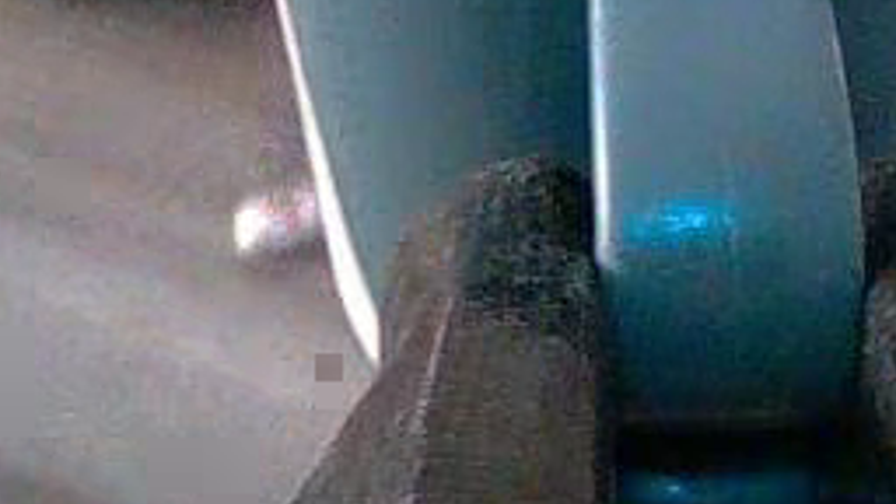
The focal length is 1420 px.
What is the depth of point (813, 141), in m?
0.081
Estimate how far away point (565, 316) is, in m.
0.075
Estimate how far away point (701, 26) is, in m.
0.087
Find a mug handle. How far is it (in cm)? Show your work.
Location: (729, 253)
Edges: (608, 291), (863, 280)
Size in pixels = sqrt((863 - 608)**2 + (291 - 280)**2) = 255 px
Physical size ~ 1.4 cm
Distance = focal length * physical size / size in pixels = 1420 * 1.4 / 255 = 7.8 cm
